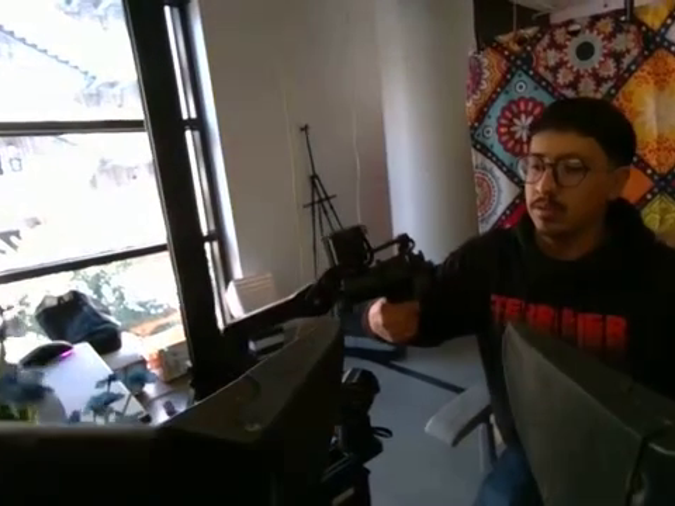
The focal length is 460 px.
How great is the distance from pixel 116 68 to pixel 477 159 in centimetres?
250.6

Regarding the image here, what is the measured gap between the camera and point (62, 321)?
293.6 cm

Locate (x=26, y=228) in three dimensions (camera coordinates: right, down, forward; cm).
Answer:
(-188.8, -14.9, 294.0)

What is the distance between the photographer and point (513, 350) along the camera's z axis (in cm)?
9.3

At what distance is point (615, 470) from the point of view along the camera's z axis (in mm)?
58

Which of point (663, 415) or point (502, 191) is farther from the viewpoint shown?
point (502, 191)

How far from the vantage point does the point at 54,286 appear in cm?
303.5

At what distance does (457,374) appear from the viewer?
117.36 inches

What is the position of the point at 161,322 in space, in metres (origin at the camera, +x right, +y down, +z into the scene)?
(-1.273, 0.508, 3.426)

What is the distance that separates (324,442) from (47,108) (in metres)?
3.457

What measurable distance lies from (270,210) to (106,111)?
4.047ft

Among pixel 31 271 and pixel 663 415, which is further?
pixel 31 271

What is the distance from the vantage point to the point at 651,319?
2.067 feet

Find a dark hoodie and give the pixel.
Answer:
(564,281)

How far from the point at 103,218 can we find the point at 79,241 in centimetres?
20.5

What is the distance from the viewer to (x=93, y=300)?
3.172m

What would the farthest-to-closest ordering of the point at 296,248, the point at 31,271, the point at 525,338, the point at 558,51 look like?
the point at 296,248 → the point at 31,271 → the point at 558,51 → the point at 525,338

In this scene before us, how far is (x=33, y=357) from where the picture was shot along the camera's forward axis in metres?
1.341
